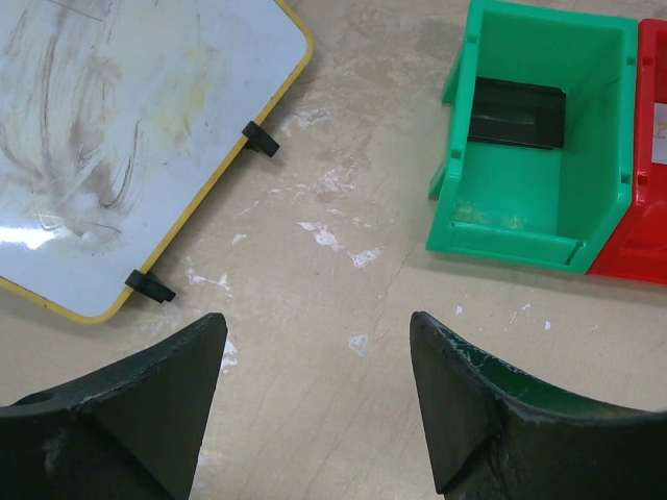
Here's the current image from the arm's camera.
Roughly how far is point (561, 298) from point (51, 41) in the actual scene? Measure in millimetres. A rough figure will do.
415 millimetres
Point (51, 41) — depth? Measure in millimetres. A rough figure will do.
265 millimetres
What distance separates point (561, 298) from the camera? Measure in millimetres. A rough figure will do.
326 millimetres
Looking at this photo, what's the depth of point (83, 293)? Measure in millimetres. A rough figure will do.
295 millimetres
Can you tell how far point (298, 168) is from the camera? Measure in millimetres. A rough figure will do.
354 millimetres
depth of point (90, 274)
Measure in millimetres. A rough figure will do.
295 millimetres
